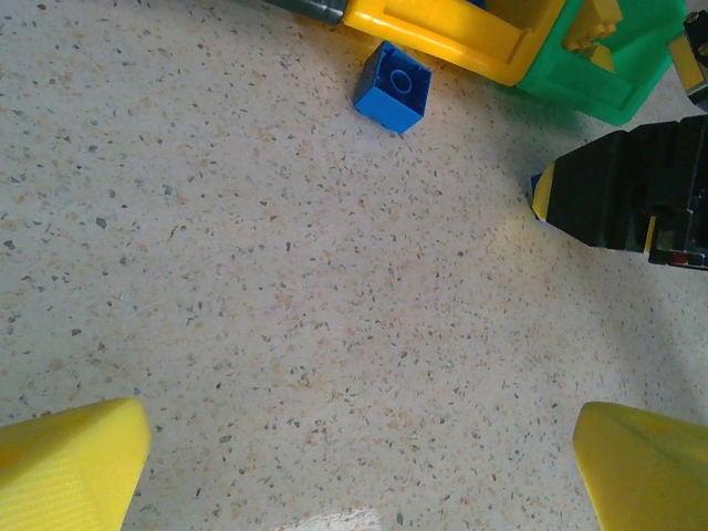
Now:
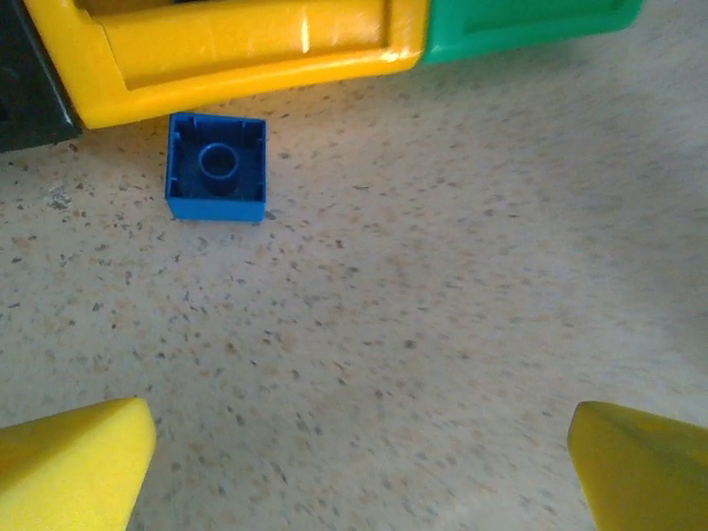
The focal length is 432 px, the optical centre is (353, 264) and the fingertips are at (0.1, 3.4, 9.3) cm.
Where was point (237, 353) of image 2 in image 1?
[364, 207]
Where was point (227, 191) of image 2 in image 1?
[403, 100]
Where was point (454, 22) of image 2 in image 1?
[545, 68]
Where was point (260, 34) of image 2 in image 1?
[455, 19]
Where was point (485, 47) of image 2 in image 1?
[551, 93]
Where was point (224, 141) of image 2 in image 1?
[406, 71]
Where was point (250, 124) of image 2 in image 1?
[422, 70]
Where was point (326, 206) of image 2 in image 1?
[433, 147]
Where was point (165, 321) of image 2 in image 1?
[327, 166]
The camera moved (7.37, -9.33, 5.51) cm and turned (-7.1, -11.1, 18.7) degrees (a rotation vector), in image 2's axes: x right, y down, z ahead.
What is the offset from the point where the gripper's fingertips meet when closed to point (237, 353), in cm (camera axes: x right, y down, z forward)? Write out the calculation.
In image 1: (364, 207)
Lens distortion: small
Without the rotation = (364, 207) rotated by (7.1, 11.1, -18.7) degrees = (420, 136)
Disparity in y = 136 − 353 = -217 px
Pixels from centre = 136 − 264 = -128 px
Depth = (focal length × move down − pixels from centre × move ahead) ÷ disparity = (432 × (-9.33) − (-128) × 5.51) ÷ (-217) = (-4030.56 − (-705.28)) ÷ (-217) = -3325.28 ÷ (-217) = 15.3 cm
Right of the camera = (x − centre x) × depth ÷ focal length = (237 − 353) × 15.3 ÷ 432 = -4.1 cm
Down from the camera = (y − centre y) × depth ÷ focal length = (353 − 264) × 15.3 ÷ 432 = 3.2 cm
From the fingertips = (right, down, depth) − fingertips = (-4.1, 3.2, 15.3) − (0.1, 3.4, 9.3) = (-4.2, -0.2, 6.0) cm
Between the fingers? no
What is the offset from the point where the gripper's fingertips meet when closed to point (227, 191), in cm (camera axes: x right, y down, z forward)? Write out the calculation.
In image 1: (403, 100)
Lens distortion: small
Without the rotation = (403, 100) rotated by (7.1, 11.1, -18.7) degrees = (424, 7)
Disparity in x = 424 − 227 = 197 px
Pixels from centre = 424 − 353 = 71 px
Depth = (focal length × move right − pixels from centre × move ahead) ÷ disparity = (432 × 7.37 − 71 × 5.51) ÷ 197 = (3183.84 − 391.21) ÷ 197 = 2792.63 ÷ 197 = 14.2 cm
Right of the camera = (x − centre x) × depth ÷ focal length = (227 − 353) × 14.2 ÷ 432 = -4.1 cm
Down from the camera = (y − centre y) × depth ÷ focal length = (191 − 264) × 14.2 ÷ 432 = -2.4 cm
From the fingertips = (right, down, depth) − fingertips = (-4.1, -2.4, 14.2) − (0.1, 3.4, 9.3) = (-4.2, -5.8, 4.9) cm
Between the fingers? no
